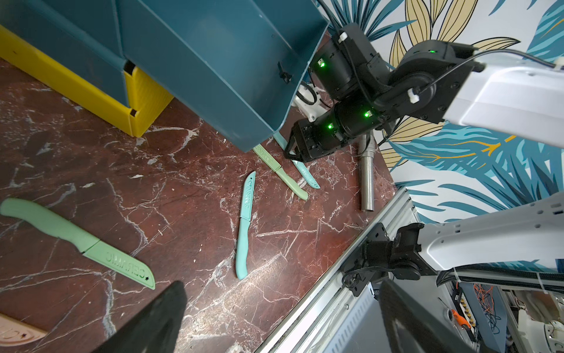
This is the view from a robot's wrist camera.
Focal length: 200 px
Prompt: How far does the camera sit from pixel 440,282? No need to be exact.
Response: about 62 cm

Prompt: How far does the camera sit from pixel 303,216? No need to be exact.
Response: about 42 cm

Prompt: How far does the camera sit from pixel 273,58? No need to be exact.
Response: about 26 cm

